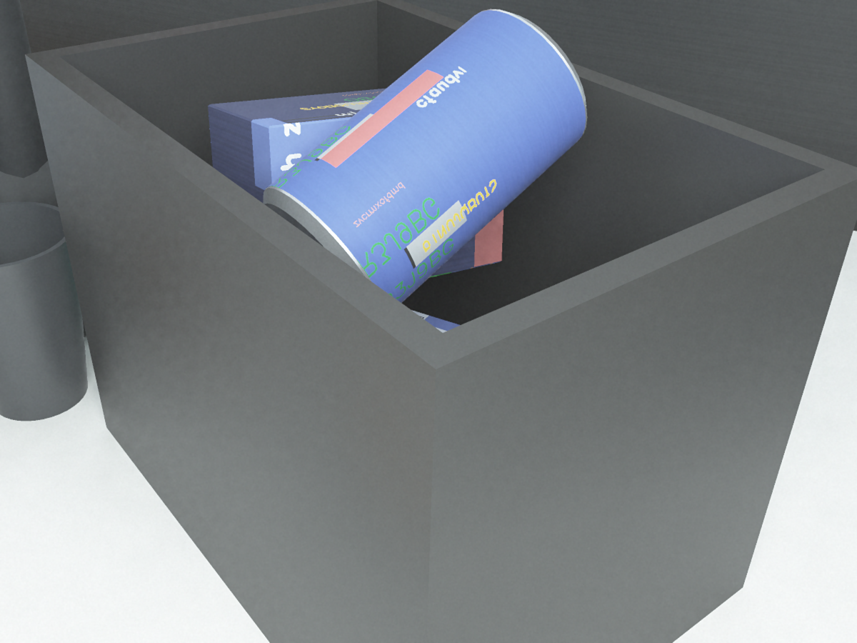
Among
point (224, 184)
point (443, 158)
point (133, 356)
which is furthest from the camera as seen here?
point (133, 356)

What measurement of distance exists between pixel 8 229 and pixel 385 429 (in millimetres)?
378

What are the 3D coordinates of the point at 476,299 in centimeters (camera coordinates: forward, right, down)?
(53.2, 2.8, -1.3)

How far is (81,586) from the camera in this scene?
445 millimetres

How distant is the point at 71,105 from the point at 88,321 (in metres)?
0.141

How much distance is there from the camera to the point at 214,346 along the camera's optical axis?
0.349 metres

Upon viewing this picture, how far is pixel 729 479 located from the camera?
380 mm

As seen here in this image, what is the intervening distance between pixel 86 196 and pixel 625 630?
0.301 m

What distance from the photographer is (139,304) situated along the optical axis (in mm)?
408

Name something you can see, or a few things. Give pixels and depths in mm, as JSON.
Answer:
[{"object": "can", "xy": [437, 152], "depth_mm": 334}]

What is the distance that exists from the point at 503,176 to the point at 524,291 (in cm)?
15.3

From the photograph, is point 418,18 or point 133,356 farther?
point 418,18

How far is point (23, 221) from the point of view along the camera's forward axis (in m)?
0.544

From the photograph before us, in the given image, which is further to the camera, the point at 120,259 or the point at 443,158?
the point at 120,259

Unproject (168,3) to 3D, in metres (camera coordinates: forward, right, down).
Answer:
(1.070, -0.300, -0.367)

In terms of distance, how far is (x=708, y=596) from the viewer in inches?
16.83

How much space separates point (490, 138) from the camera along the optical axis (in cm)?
34.1

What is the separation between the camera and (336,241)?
32.1 cm
